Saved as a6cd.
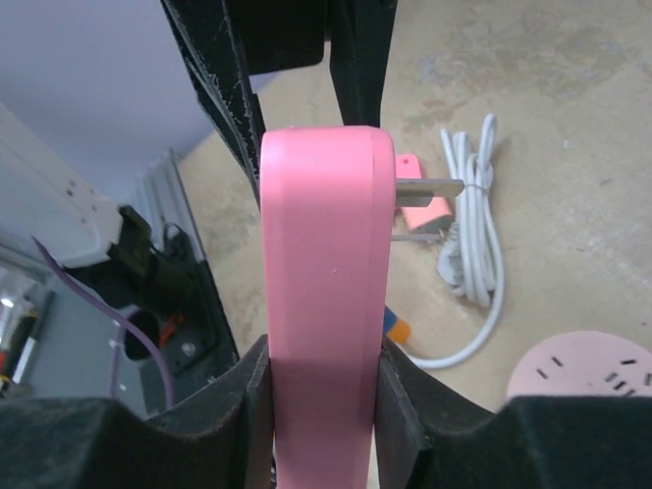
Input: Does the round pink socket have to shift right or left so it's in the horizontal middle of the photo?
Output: left
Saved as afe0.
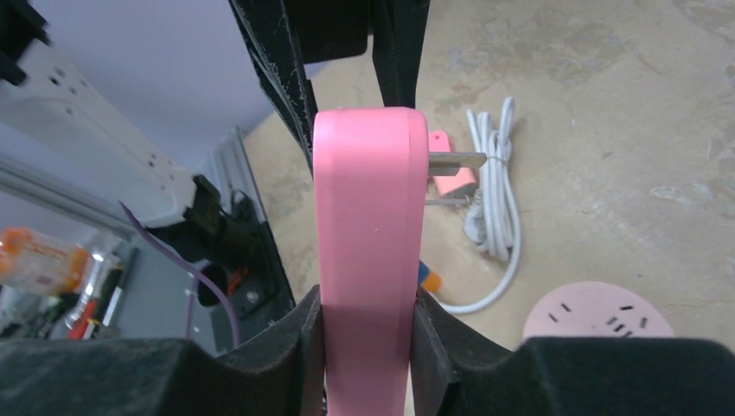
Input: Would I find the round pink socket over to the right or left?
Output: right
